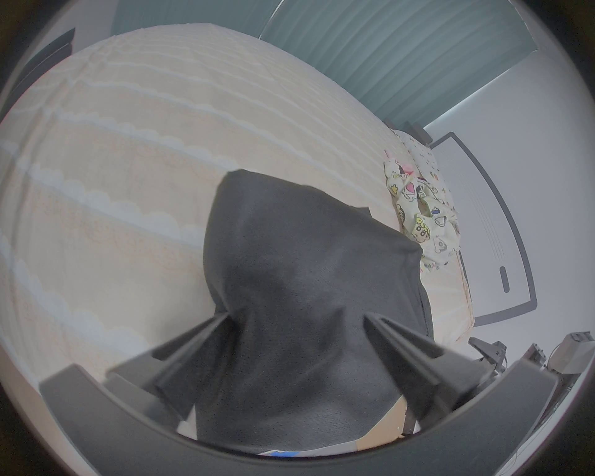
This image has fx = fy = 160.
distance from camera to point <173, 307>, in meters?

~0.077 meters

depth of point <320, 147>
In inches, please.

~9.4 inches

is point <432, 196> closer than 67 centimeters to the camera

Yes

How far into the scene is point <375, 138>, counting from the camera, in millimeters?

~517 millimeters

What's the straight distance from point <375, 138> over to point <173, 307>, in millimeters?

~716 millimeters

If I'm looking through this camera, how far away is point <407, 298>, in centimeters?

~20.2 centimeters

